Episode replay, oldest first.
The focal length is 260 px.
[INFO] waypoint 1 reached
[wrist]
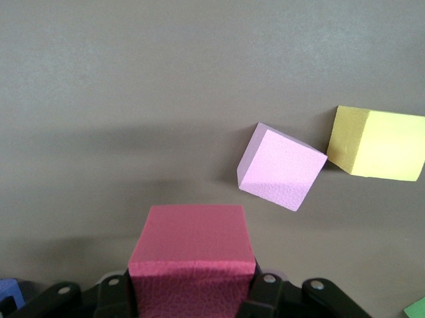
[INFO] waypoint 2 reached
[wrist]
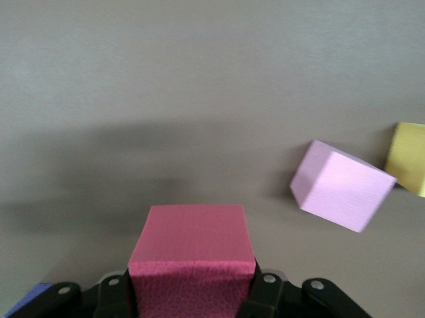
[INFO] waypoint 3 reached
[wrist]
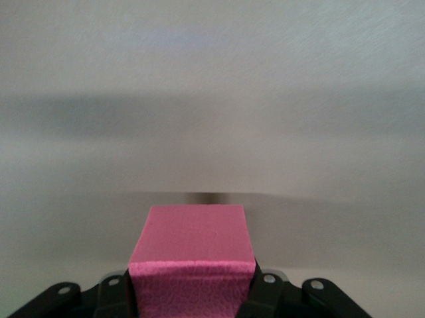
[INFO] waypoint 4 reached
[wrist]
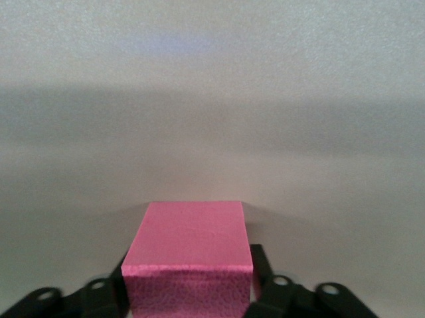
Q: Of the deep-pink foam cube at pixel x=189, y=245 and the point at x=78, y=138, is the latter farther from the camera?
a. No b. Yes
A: b
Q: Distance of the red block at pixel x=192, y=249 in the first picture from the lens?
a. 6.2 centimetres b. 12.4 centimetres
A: b
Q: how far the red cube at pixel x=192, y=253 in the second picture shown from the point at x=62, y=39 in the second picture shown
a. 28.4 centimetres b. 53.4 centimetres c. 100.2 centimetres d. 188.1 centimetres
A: a
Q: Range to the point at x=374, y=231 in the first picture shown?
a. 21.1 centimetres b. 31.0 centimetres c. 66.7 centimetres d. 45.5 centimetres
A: b
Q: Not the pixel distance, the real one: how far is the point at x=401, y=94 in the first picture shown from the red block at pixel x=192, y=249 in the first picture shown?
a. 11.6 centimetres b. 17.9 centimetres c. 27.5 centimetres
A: c
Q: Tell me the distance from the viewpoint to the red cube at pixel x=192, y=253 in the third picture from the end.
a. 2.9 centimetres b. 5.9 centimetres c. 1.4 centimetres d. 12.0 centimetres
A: d
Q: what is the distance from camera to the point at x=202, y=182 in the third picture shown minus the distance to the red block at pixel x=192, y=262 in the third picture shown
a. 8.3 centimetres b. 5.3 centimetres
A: a
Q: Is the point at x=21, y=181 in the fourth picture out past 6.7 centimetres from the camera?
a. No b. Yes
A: b
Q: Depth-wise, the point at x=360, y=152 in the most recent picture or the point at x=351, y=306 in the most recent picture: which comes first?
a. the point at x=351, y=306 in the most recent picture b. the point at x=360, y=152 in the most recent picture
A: a
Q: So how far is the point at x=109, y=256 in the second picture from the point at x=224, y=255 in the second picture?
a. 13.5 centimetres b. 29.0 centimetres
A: b
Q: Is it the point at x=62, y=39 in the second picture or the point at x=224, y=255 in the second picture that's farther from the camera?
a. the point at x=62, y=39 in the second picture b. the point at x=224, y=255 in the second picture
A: a
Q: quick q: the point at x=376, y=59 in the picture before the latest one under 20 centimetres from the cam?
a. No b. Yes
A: b
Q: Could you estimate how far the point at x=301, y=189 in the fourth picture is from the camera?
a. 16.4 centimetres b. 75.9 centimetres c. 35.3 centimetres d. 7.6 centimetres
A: a
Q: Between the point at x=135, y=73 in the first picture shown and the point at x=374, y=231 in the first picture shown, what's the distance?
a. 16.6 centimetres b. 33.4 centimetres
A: b
